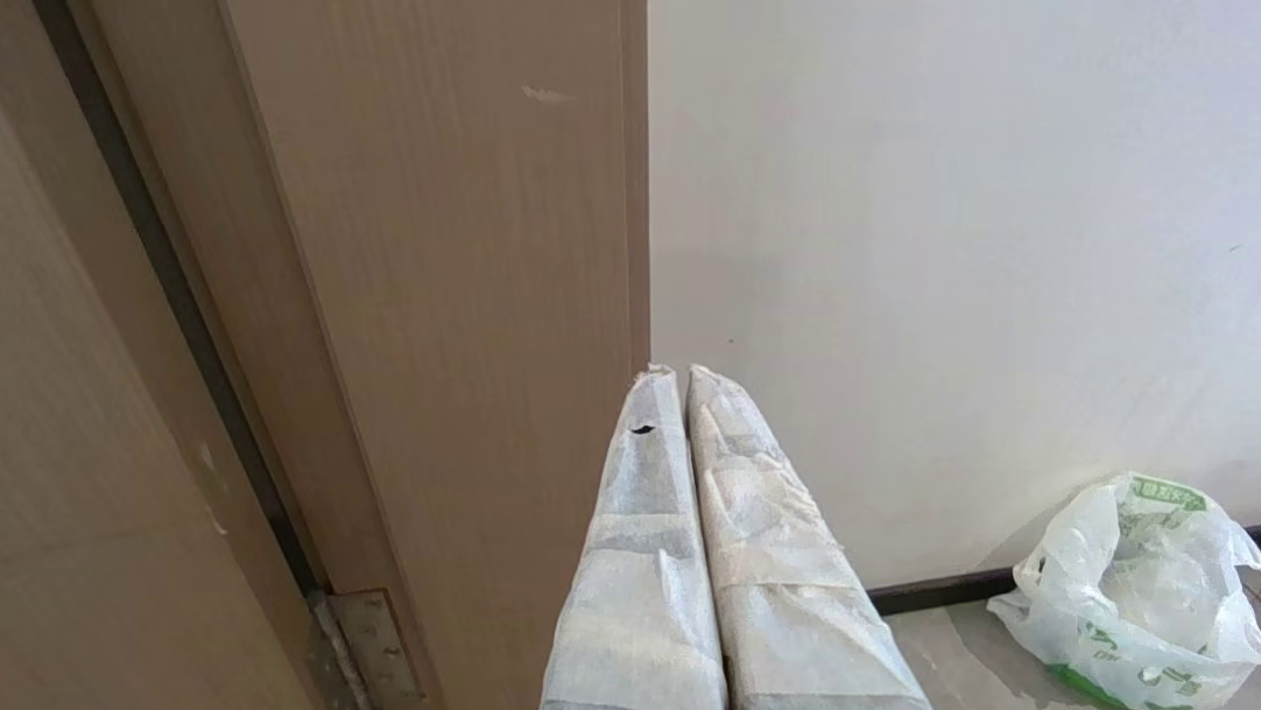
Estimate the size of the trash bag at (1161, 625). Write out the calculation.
True size ≈ 24.1 cm
Endpoints: (1101, 701), (1240, 527)
Apparent size = √((1240 − 1101)² + (701 − 527)²) = 223 px
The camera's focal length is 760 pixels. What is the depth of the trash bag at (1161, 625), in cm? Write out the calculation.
Distance from the camera = focal length × true size / apparent size = 760 × 24.1 / 223 = 82.1 cm
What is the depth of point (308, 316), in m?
0.444
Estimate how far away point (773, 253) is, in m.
0.637
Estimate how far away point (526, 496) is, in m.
0.537
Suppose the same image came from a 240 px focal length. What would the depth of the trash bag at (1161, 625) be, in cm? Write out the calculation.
Distance from the camera = focal length × true size / apparent size = 240 × 24.1 / 223 = 25.9 cm
